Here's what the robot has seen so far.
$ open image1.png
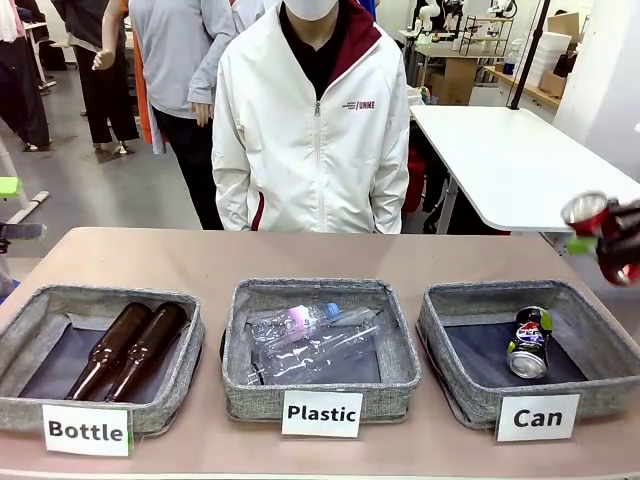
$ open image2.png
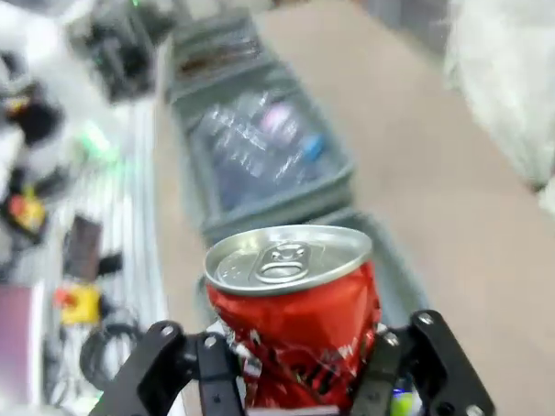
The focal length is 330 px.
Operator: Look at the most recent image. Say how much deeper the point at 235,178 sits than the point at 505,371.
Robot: around 21.9 centimetres
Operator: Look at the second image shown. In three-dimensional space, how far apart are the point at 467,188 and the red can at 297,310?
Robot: around 47.0 centimetres
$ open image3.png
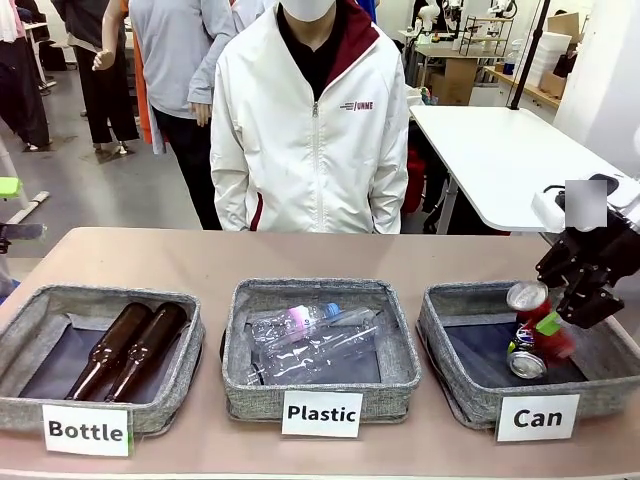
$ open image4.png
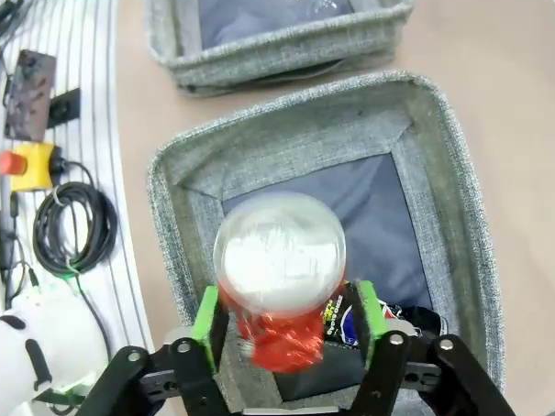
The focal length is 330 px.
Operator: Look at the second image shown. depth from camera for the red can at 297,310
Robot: around 9.0 centimetres
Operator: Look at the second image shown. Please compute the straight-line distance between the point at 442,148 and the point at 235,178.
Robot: around 34.9 centimetres
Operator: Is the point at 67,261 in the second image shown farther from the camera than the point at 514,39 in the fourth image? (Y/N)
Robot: Y
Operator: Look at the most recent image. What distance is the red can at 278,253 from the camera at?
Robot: around 13.2 centimetres
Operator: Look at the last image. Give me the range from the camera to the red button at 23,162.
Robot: around 40.2 centimetres
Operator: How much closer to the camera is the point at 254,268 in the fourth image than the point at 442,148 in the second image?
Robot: 37.5 centimetres
